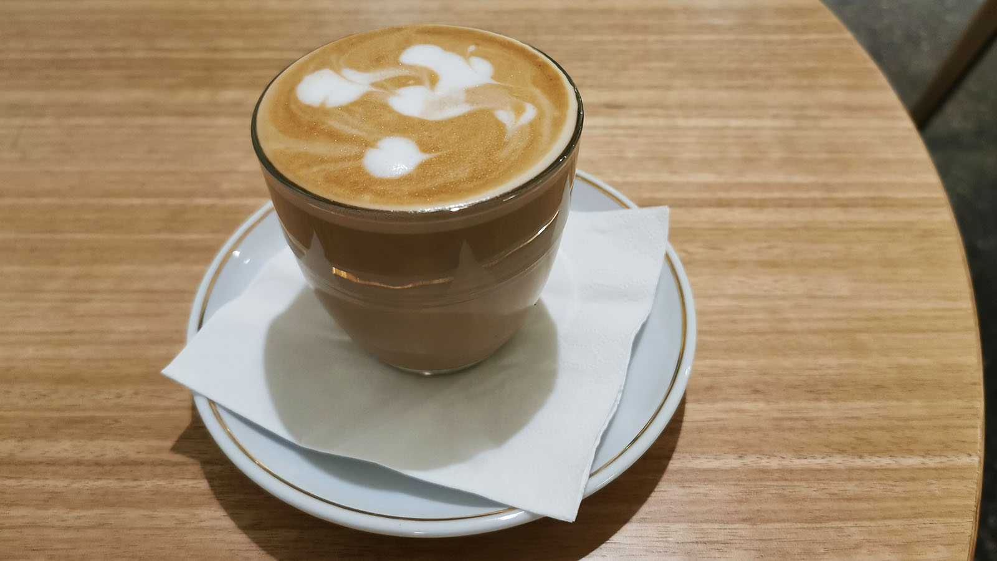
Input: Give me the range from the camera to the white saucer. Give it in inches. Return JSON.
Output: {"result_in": 9.3}
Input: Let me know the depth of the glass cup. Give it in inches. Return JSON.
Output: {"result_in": 8.9}
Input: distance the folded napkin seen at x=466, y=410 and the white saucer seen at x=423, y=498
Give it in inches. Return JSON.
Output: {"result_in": 1.3}
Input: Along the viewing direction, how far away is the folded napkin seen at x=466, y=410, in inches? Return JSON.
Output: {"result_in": 10.2}
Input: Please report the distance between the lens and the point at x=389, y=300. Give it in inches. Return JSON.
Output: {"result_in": 9.5}
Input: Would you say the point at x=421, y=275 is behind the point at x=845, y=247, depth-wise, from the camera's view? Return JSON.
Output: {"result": false}
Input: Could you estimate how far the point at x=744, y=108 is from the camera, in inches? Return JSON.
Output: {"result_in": 15.3}
